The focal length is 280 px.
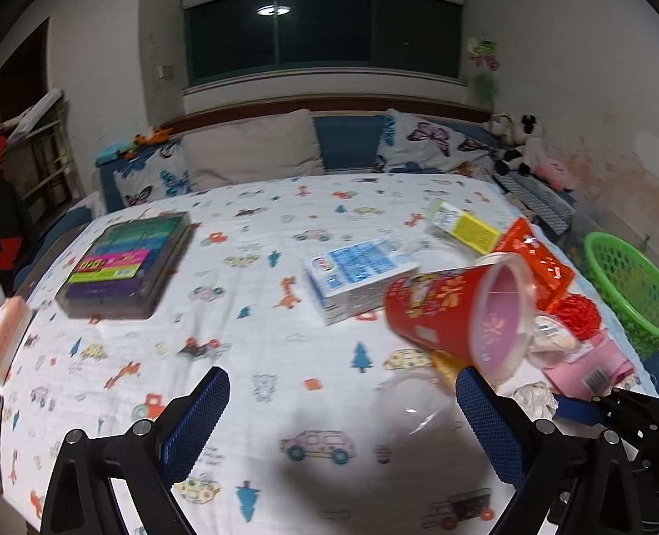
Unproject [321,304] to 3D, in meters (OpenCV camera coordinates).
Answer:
(-0.009, 0.038, 0.285)

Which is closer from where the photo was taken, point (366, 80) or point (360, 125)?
point (360, 125)

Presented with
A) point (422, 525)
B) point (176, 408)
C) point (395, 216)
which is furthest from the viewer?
point (395, 216)

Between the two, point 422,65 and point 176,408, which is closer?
point 176,408

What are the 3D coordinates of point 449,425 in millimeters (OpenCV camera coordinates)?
(102, 132, 194)

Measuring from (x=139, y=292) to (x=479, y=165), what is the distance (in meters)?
1.488

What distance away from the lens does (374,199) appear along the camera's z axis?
1.747ft

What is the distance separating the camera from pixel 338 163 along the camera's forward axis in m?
1.360

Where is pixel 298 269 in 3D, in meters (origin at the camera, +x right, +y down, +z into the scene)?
(-0.041, 0.003, 0.368)

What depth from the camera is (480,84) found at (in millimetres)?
1624

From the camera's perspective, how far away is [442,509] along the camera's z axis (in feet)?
0.448

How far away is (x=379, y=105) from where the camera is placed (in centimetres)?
147.0

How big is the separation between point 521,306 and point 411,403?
0.130 m

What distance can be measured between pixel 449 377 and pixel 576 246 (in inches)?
42.01

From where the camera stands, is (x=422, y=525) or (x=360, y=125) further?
(x=360, y=125)

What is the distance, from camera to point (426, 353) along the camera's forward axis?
10.11 inches

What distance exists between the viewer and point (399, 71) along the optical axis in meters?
1.685

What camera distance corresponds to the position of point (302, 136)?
1217 mm

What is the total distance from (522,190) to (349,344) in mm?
1391

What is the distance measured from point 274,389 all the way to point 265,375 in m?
0.018

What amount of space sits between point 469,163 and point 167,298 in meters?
1.407

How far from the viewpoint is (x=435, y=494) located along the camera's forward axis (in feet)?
0.486

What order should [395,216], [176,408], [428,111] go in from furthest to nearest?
[428,111]
[395,216]
[176,408]
